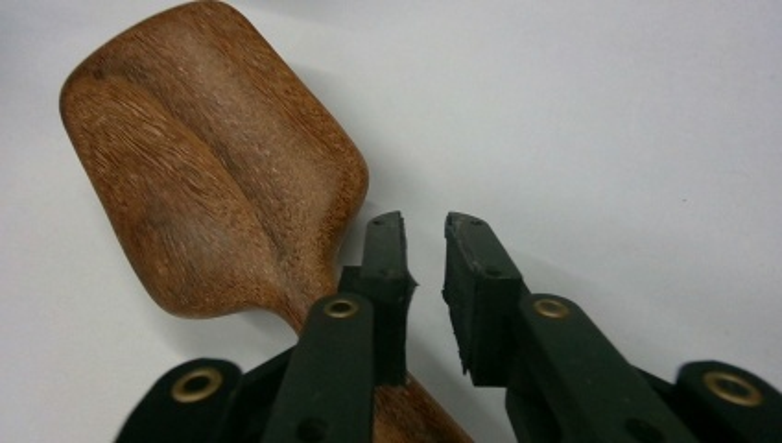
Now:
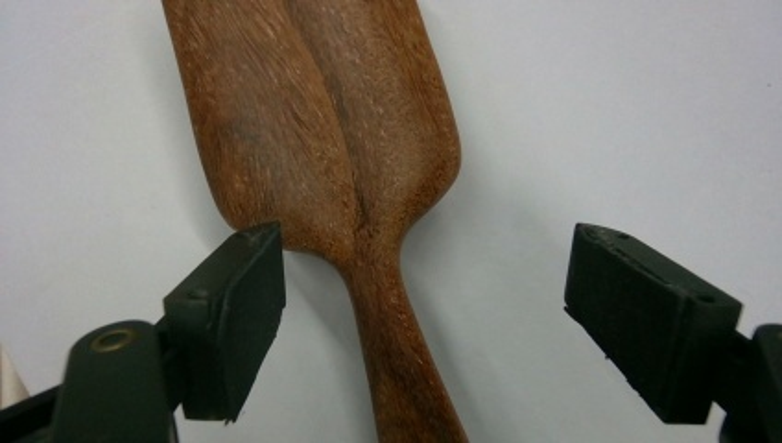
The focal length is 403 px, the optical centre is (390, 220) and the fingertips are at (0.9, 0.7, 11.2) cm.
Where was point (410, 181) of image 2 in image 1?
[315, 201]
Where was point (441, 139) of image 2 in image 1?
[335, 154]
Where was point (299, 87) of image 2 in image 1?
[191, 164]
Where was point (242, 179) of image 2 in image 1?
[163, 263]
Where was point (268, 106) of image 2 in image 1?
[168, 190]
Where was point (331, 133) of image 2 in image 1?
[227, 189]
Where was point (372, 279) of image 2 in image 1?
[308, 306]
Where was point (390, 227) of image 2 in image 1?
[309, 250]
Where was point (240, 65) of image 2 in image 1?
[139, 168]
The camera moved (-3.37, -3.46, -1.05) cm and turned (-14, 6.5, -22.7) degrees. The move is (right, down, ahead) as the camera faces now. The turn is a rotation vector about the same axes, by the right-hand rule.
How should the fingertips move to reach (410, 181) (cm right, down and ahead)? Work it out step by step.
Match in image 1: (315, 201)
Lens distortion: small
Corrected for the turn = (315, 201) rotated by (14, -6.5, 22.7) degrees = (297, 60)
Parallax in y = 60 − 181 = -121 px
Pixels from centre = 60 − 220 = -160 px
Depth = (focal length × move down − pixels from centre × move ahead) ÷ parallax = (403 × (-3.46) − (-160) × (-1.05)) ÷ (-121) = (-1394.38 − 168) ÷ (-121) = -1562.38 ÷ (-121) = 12.9 cm
Right of the camera = (x − centre x) × depth ÷ focal length = (410 − 390) × 12.9 ÷ 403 = 0.6 cm
Down from the camera = (y − centre y) × depth ÷ focal length = (181 − 220) × 12.9 ÷ 403 = -1.2 cm
From the fingertips = (right, down, depth) − fingertips = (0.6, -1.2, 12.9) − (0.9, 0.7, 11.2) = (-0.3, -1.9, 1.7) cm
Between the fingers? no
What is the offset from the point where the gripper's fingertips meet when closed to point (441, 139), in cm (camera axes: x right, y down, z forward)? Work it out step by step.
Match in image 1: (335, 154)
Lens distortion: small
Corrected for the turn = (335, 154) rotated by (14, -6.5, 22.7) degrees = (336, 19)
Parallax in y = 19 − 139 = -120 px
Pixels from centre = 19 − 220 = -201 px
Depth = (focal length × move down − pixels from centre × move ahead) ÷ parallax = (403 × (-3.46) − (-201) × (-1.05)) ÷ (-120) = (-1394.38 − 211.05) ÷ (-120) = -1605.43 ÷ (-120) = 13.4 cm
Right of the camera = (x − centre x) × depth ÷ focal length = (441 − 390) × 13.4 ÷ 403 = 1.7 cm
Down from the camera = (y − centre y) × depth ÷ focal length = (139 − 220) × 13.4 ÷ 403 = -2.7 cm
From the fingertips = (right, down, depth) − fingertips = (1.7, -2.7, 13.4) − (0.9, 0.7, 11.2) = (0.8, -3.4, 2.2) cm
Between the fingers? no
